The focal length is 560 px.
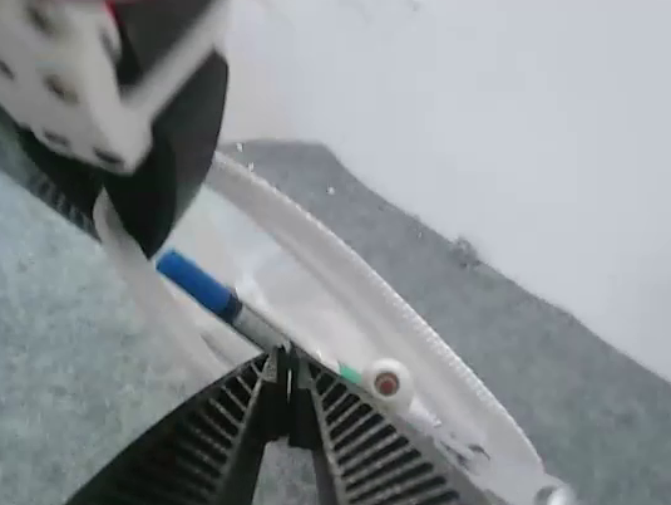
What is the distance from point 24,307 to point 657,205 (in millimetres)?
428

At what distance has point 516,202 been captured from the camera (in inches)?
19.42

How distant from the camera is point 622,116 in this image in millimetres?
417

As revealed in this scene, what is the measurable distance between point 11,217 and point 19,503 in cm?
23.7

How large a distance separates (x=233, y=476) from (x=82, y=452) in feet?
0.68

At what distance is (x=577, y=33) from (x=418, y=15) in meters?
0.16

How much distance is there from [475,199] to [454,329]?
0.16 metres

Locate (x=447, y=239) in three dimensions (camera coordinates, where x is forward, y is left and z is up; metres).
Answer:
(0.530, -0.104, 0.012)

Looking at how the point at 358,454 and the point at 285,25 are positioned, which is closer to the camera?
the point at 358,454

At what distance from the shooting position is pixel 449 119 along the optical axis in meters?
0.53

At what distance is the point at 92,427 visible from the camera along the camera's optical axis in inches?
10.89

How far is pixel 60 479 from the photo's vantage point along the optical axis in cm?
25.2

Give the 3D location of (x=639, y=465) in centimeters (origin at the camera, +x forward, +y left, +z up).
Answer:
(33.5, -17.8, -12.5)

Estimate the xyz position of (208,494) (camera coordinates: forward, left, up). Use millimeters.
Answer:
(86, 19, -37)

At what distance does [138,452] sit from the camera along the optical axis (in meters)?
0.09

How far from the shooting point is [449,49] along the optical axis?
51.7 centimetres

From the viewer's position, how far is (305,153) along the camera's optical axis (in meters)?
0.62

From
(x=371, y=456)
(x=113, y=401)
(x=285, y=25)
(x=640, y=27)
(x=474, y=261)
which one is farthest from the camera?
(x=285, y=25)

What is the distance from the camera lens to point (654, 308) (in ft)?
1.40

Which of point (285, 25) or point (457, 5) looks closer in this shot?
point (457, 5)

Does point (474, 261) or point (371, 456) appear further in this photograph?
point (474, 261)

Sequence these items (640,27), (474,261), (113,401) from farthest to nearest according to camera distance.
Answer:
(474,261)
(640,27)
(113,401)

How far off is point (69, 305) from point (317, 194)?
0.890 ft
